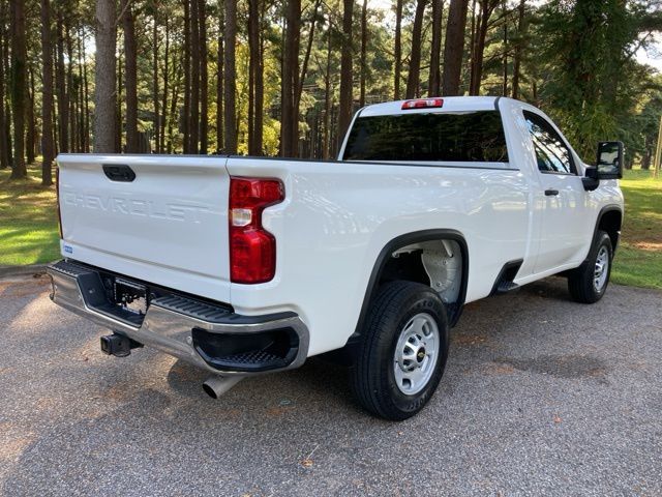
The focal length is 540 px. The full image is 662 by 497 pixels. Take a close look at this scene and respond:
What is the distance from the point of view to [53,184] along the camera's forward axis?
21219mm

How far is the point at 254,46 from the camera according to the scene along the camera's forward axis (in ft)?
69.9

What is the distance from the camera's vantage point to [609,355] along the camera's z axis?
15.1ft

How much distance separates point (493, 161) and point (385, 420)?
2503 millimetres

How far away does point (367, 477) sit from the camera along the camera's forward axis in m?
2.77

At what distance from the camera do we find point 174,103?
3997 cm

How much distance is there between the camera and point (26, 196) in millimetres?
17609

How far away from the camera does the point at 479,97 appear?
4.80m

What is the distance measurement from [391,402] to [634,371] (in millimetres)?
2288

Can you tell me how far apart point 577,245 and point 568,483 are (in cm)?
335

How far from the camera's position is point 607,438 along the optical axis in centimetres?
319

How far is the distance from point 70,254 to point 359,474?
2.38m

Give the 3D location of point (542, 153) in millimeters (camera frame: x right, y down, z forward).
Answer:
(1924, -861, 4891)

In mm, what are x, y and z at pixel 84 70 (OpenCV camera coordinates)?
(-18225, -13105, 39719)

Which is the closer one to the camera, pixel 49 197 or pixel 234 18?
pixel 234 18

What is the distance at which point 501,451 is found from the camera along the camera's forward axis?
9.93 ft

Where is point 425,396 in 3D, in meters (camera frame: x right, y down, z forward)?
(0.61, 0.95, 3.47)

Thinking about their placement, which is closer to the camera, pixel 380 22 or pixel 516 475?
pixel 516 475

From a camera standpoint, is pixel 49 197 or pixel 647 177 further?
pixel 647 177

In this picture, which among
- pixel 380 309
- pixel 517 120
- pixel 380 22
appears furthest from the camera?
pixel 380 22

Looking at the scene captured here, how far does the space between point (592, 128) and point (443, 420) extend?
10.4 meters

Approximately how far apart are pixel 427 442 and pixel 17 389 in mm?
2800

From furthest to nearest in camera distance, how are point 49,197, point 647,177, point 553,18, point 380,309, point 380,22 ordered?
point 647,177, point 380,22, point 49,197, point 553,18, point 380,309
